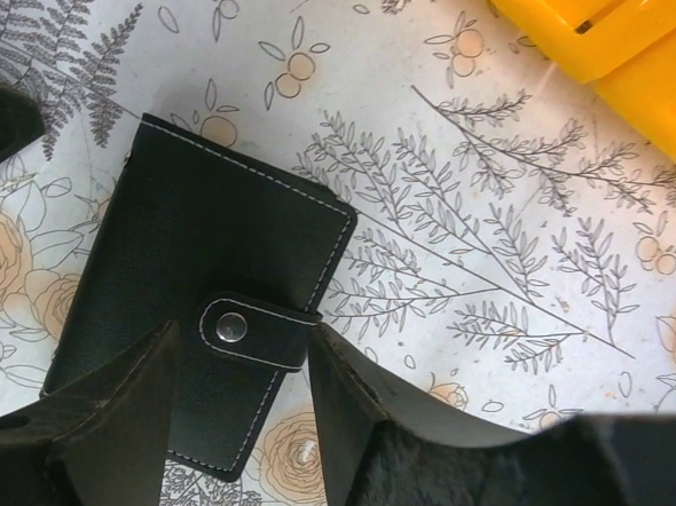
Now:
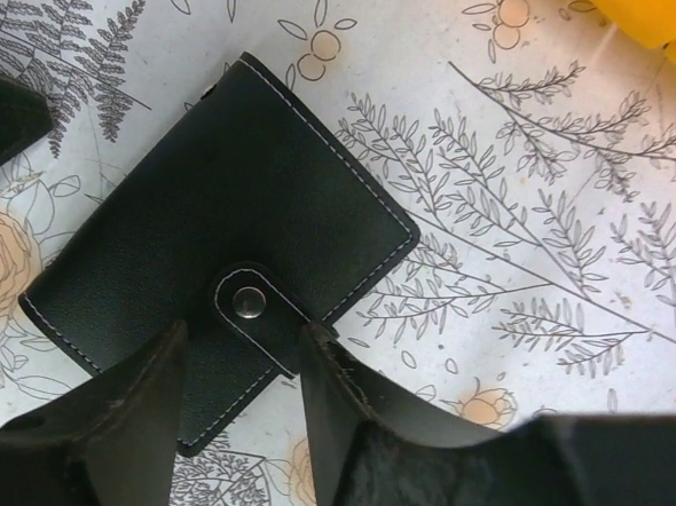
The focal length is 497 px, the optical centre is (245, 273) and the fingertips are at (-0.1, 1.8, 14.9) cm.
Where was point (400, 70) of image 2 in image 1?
[368, 91]
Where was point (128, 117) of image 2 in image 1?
[118, 125]
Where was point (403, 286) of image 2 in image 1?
[368, 288]
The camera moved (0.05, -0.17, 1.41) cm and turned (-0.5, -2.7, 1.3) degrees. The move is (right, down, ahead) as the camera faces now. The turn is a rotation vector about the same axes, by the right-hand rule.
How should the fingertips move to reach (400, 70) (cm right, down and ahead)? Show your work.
In image 1: (368, 91)
Lens distortion: small
Without the rotation = (368, 91) rotated by (0.5, 2.7, -1.3) degrees = (389, 81)
Shift in x = 389 - 400 = -11 px
Pixels from centre = 389 - 245 = 144 px
Depth = (focal length × move right - pixels from centre × move ahead) / shift = (497 × 0.05 - 144 × 1.41) / (-11) = (24.85 - 203.04) / (-11) = -178.19 / (-11) = 16.2 cm
Right of the camera = (x - centre x) × depth / focal length = (400 - 245) × 16.2 / 497 = 5.1 cm
Down from the camera = (y - centre y) × depth / focal length = (70 - 273) × 16.2 / 497 = -6.6 cm
From the fingertips = (right, down, depth) - fingertips = (5.1, -6.6, 16.2) - (-0.1, 1.8, 14.9) = (5.2, -8.4, 1.3) cm
Would closing now pinch that exact spot? no
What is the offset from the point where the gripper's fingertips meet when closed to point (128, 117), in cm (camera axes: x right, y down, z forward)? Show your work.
In image 1: (118, 125)
Lens distortion: small
Without the rotation = (118, 125) rotated by (0.5, 2.7, -1.3) degrees = (139, 125)
Shift in x = 139 - 128 = 11 px
Pixels from centre = 139 - 245 = -106 px
Depth = (focal length × move right - pixels from centre × move ahead) / shift = (497 × 0.05 - (-106) × 1.41) / 11 = (24.85 - (-149.46)) / 11 = 174.31 / 11 = 15.8 cm
Right of the camera = (x - centre x) × depth / focal length = (128 - 245) × 15.8 / 497 = -3.7 cm
Down from the camera = (y - centre y) × depth / focal length = (117 - 273) × 15.8 / 497 = -5.0 cm
From the fingertips = (right, down, depth) - fingertips = (-3.7, -5.0, 15.8) - (-0.1, 1.8, 14.9) = (-3.6, -6.8, 0.9) cm
Would closing now pinch that exact spot? no
